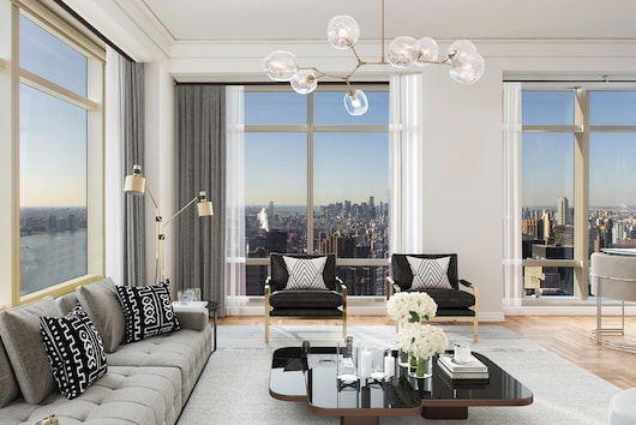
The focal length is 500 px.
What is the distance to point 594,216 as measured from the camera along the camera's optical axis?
6.65 meters

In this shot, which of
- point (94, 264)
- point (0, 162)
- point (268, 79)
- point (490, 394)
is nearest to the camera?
point (490, 394)

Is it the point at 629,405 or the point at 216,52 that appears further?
the point at 216,52

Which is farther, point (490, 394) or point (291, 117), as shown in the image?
point (291, 117)

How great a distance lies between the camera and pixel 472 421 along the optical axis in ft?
10.0

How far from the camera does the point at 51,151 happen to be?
4.31 metres

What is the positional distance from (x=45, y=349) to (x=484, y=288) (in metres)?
4.75

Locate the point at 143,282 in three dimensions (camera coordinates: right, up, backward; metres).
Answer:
(-1.90, -0.76, -5.37)

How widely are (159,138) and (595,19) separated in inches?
186

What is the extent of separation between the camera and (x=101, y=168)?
5.01 metres

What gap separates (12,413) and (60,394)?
299 millimetres

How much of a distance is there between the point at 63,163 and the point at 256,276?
9.12 ft

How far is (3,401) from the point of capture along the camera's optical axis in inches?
90.2

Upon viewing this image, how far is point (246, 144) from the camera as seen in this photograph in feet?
21.1

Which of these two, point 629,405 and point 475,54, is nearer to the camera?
point 629,405

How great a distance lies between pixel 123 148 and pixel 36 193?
3.68 feet

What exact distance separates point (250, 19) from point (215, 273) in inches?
116

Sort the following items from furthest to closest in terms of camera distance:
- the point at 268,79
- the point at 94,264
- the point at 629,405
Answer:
the point at 268,79 → the point at 94,264 → the point at 629,405

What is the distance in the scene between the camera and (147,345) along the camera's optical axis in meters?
3.41

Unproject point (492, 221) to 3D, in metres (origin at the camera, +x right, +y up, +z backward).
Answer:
(2.02, -0.11, -5.84)

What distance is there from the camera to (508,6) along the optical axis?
4.78m

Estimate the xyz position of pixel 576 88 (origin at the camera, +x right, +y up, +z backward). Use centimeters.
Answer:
(333, 160, -655)

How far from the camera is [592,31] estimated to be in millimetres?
5522
